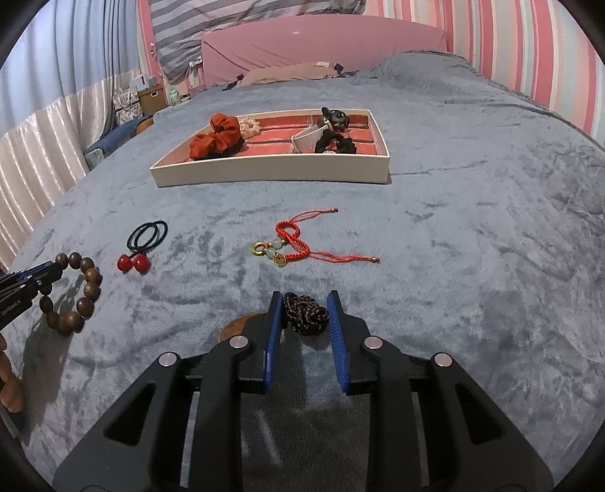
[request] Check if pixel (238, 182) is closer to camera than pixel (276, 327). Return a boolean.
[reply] False
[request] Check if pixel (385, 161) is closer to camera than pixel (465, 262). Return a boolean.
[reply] False
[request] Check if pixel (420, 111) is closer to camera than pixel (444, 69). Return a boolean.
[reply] True
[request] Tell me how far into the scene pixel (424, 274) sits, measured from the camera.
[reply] I'd say 6.1 inches.
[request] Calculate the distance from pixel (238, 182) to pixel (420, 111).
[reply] About 21.9 inches, straight-line.
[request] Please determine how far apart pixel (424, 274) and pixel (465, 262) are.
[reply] About 1.7 inches apart.
